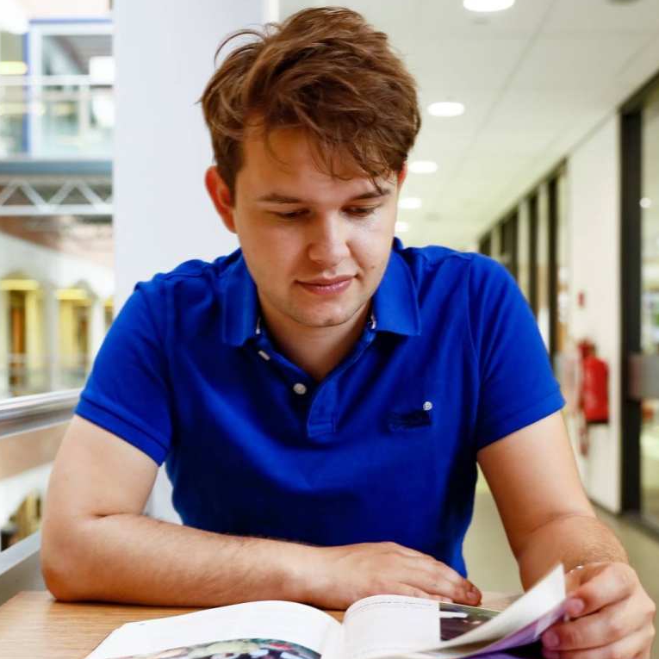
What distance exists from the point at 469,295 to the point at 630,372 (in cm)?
468

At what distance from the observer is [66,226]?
112 inches

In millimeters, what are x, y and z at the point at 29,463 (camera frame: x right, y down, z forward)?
(-667, 298, 1993)

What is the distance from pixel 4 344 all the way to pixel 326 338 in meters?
1.20

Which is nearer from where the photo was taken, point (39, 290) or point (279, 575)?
point (279, 575)

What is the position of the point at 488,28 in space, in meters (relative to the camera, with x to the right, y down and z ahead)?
(0.75, -1.42, 4.26)

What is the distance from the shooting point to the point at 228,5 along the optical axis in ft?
6.91

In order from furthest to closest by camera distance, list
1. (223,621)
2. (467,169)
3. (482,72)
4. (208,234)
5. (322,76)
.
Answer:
(467,169) → (482,72) → (208,234) → (322,76) → (223,621)

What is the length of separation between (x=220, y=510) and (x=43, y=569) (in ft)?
0.97

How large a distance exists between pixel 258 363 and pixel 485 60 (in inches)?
152

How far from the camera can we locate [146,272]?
83.0 inches

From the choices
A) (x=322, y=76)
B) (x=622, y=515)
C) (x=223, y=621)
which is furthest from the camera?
(x=622, y=515)

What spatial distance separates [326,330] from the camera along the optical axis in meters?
1.29

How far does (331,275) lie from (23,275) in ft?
5.71

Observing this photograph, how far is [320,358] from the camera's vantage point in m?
1.30

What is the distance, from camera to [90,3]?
2.58 metres

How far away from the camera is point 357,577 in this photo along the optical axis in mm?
993

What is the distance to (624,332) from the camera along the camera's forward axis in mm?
5748

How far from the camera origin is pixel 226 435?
4.12 ft

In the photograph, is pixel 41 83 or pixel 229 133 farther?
pixel 41 83

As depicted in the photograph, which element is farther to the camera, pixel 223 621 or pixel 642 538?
pixel 642 538

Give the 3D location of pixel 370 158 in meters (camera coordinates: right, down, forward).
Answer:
(0.05, -0.20, 1.06)

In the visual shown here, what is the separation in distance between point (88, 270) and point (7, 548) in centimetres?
127
